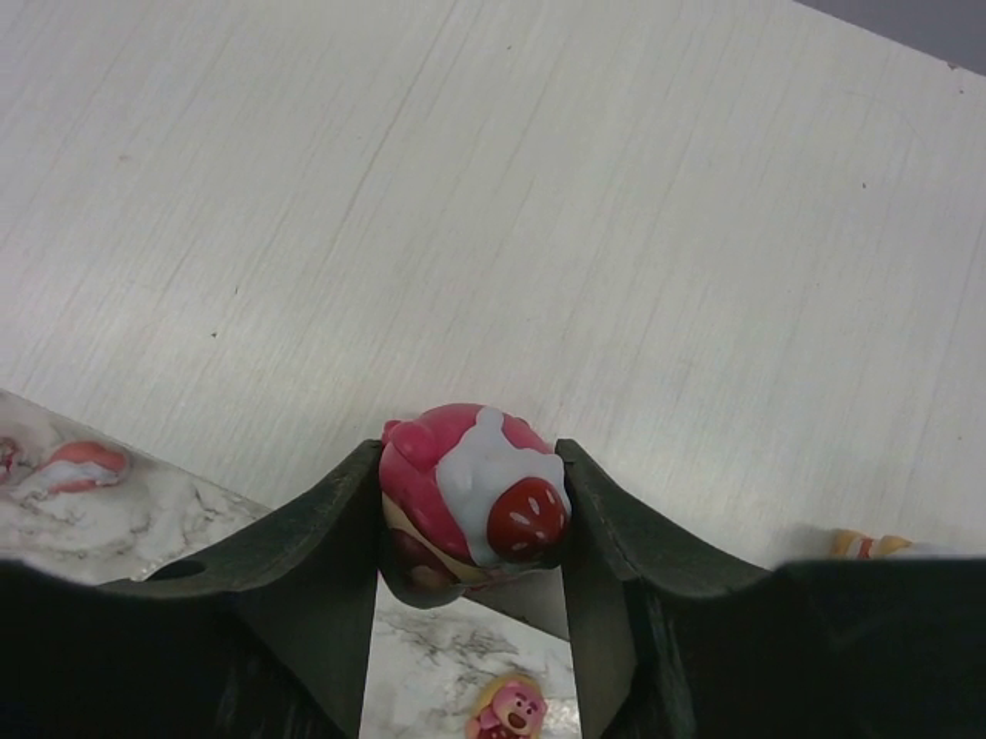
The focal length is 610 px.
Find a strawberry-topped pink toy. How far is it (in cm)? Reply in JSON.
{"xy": [478, 508], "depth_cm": 10.7}
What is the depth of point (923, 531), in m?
0.157
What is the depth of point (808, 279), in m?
0.168
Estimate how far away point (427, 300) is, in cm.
16.3
